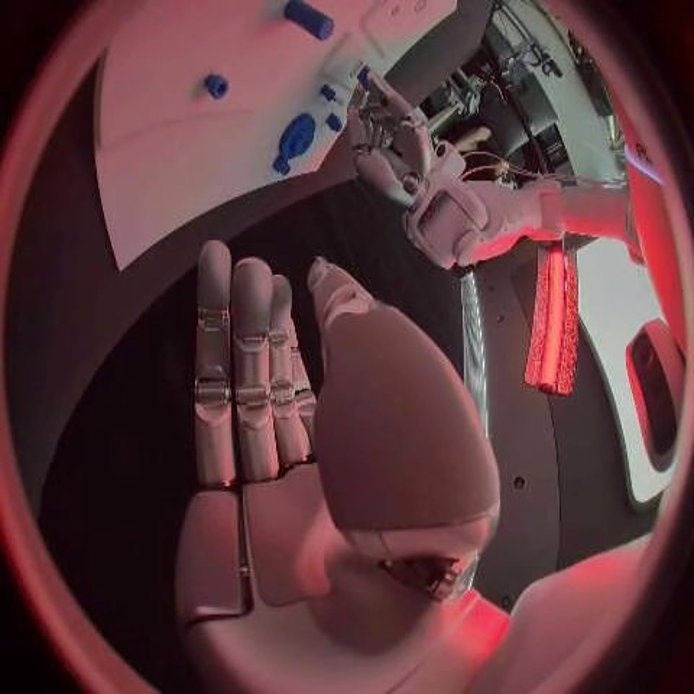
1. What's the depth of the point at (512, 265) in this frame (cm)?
167.4 cm.
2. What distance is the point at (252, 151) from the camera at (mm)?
Roughly 172 mm.
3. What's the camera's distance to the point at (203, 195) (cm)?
Approximately 16.1 cm.
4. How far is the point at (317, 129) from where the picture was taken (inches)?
It's about 9.2 in away.
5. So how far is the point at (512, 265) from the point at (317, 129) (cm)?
Best guess: 252.3 cm.
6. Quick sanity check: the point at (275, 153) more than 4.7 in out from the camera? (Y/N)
Y
